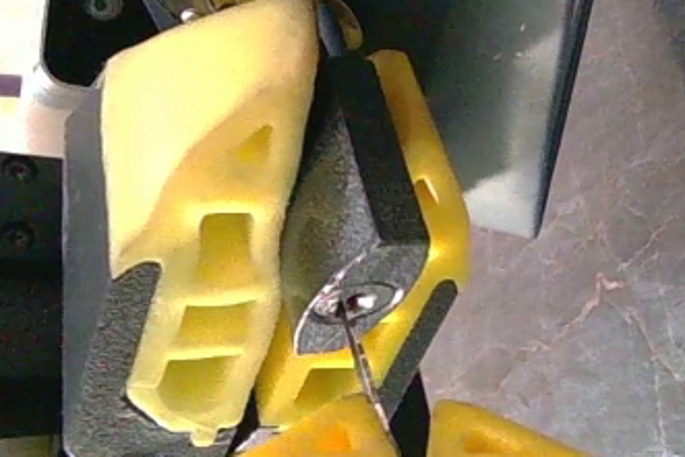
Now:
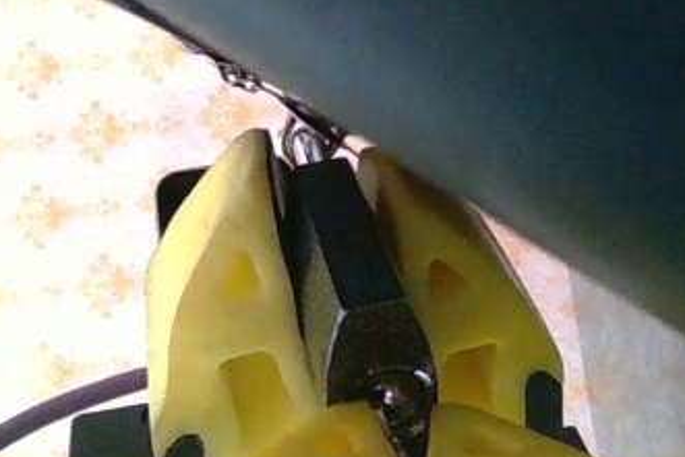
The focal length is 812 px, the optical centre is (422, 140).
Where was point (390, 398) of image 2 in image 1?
moved
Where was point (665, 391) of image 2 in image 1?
hidden
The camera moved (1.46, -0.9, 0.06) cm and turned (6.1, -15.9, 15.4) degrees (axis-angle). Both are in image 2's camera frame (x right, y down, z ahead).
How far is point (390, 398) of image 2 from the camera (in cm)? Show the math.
Same point in image 1: it moved, so can't triangulate
Estimated depth ~ 8.9 cm
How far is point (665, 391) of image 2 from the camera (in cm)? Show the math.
Same point in image 1: hidden, so can't triangulate
Estimated depth ~ 39.3 cm
